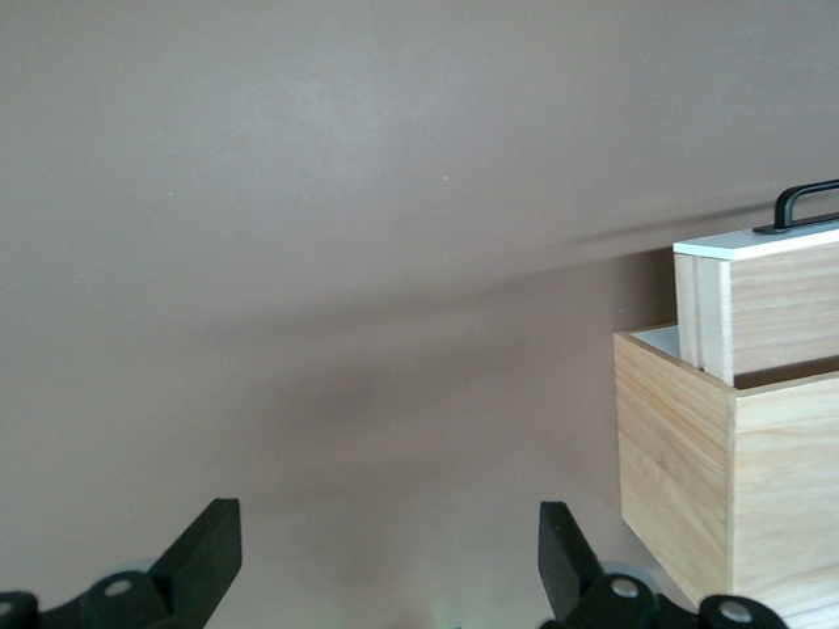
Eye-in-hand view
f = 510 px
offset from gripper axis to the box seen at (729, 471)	right: 269 mm, down: 89 mm
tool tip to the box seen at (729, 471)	382 mm
